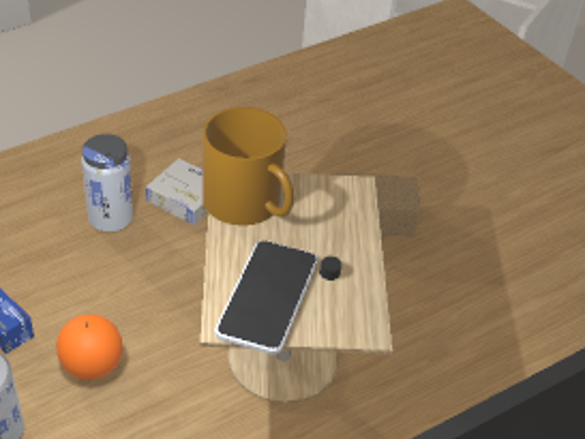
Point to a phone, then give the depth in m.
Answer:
[266,296], 1.008 m

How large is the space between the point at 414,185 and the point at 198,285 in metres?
0.33

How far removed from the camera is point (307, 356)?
1194mm

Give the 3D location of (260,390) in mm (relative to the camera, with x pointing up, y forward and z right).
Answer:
(-203, 1150, -38)

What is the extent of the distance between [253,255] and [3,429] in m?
0.34

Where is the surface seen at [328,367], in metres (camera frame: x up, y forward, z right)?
(-0.179, 1.185, 0.044)

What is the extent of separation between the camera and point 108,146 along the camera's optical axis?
1.27m

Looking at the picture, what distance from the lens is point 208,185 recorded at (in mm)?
1078

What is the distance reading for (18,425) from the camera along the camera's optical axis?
1.06 m

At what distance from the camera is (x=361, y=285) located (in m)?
1.04

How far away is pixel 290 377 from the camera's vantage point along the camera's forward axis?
1.17 metres

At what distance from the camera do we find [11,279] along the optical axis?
4.134ft

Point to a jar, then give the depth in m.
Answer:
(108,183), 1.270 m

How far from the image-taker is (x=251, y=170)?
1.04 m
